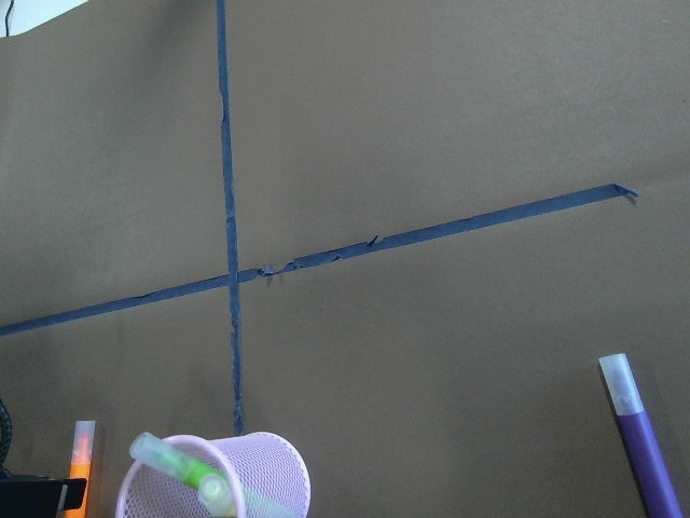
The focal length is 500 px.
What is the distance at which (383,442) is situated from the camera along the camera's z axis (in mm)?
356

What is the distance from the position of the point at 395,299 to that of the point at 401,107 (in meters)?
0.164

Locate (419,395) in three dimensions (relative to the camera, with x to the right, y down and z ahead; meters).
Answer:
(0.052, 0.098, 0.355)

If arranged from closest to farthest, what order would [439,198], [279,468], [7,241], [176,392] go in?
[279,468] < [439,198] < [176,392] < [7,241]

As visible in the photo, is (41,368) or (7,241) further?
(7,241)

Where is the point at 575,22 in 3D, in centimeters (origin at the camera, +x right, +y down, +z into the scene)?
(17.6, -18.1, 38.3)

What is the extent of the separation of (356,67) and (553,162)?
0.635 ft

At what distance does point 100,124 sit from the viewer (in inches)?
21.75

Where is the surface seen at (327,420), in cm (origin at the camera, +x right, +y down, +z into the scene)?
(-1.4, 12.2, 37.5)

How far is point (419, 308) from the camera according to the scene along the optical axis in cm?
37.1

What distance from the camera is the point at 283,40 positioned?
0.486 metres

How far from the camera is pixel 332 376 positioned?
38.2 centimetres

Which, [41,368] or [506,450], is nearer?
[506,450]

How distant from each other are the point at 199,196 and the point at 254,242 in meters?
0.082

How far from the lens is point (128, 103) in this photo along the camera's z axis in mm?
544

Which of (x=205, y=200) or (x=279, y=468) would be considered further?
(x=205, y=200)

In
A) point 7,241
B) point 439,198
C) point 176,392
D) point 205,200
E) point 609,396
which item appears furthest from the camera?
point 7,241

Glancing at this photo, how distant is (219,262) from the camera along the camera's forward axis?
0.447 m

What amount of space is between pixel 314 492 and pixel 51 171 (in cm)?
45.7

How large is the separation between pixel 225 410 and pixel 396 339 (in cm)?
15.4

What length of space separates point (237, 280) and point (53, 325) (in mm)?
217

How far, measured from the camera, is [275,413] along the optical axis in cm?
39.1

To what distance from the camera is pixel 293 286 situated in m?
0.413
